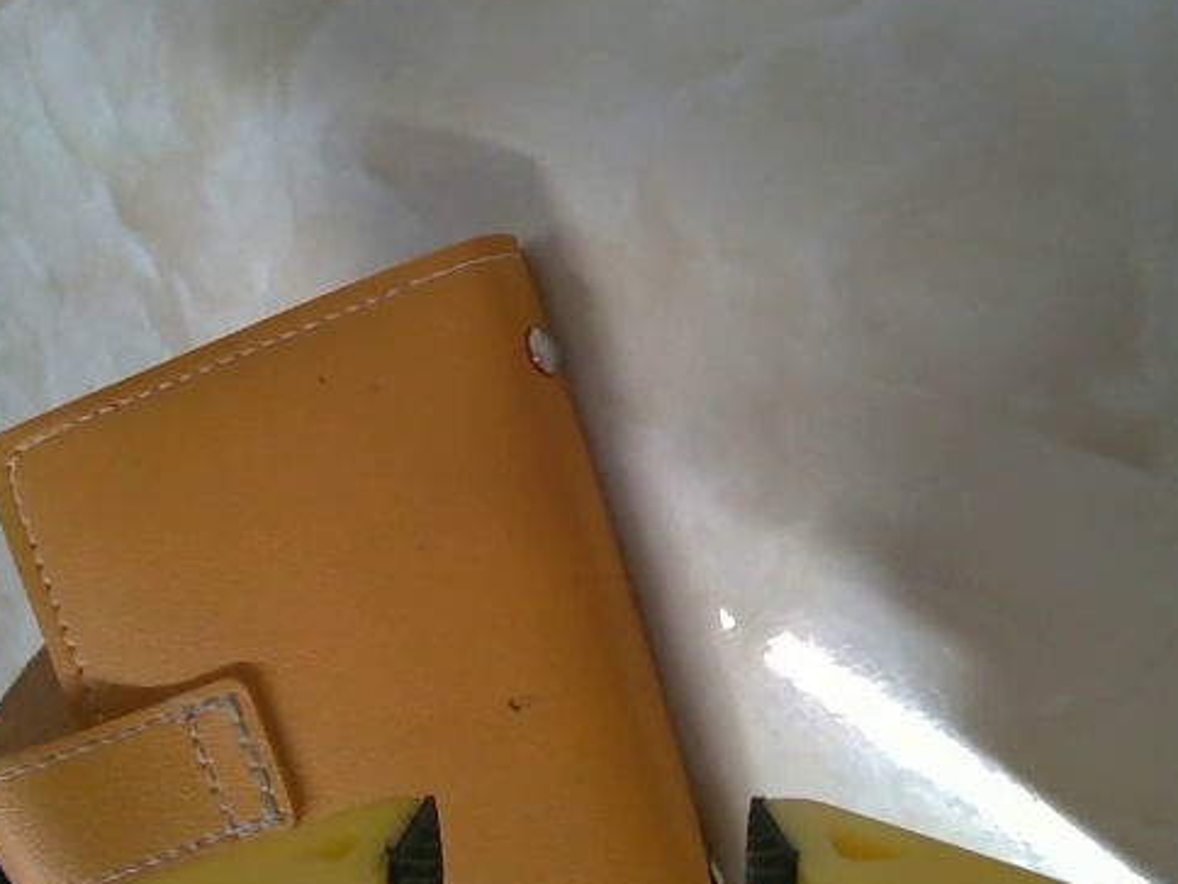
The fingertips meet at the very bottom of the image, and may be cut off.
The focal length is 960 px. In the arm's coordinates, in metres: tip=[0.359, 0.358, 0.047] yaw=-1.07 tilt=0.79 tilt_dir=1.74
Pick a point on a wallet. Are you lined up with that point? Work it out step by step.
Wallet: at (322, 571)
Spot straight below the gripper: (784, 726)
Offset right in the picture ~ -0.047 m
Offset up in the picture ~ 0.018 m
Picture right, in the arm's axes = (cos(yaw), sin(yaw)) = (cos(-1.07), sin(-1.07)) = (0.480, -0.877)
Picture up, in the arm's axes = (-sin(yaw), cos(yaw)) = (0.877, 0.480)
Move = offset right * picture right + offset up * picture up = -0.047 * (0.480, -0.877) + 0.018 * (0.877, 0.480) = (-0.007, 0.050) m
New position = tip + move = (0.359, 0.358) + (-0.007, 0.050) = (0.352, 0.408) m
Length of the move = sqrt((-0.007)**2 + 0.050**2) = 0.050 m
Lined up (within 0.02 m)? 0.050 >= 0.02, so no
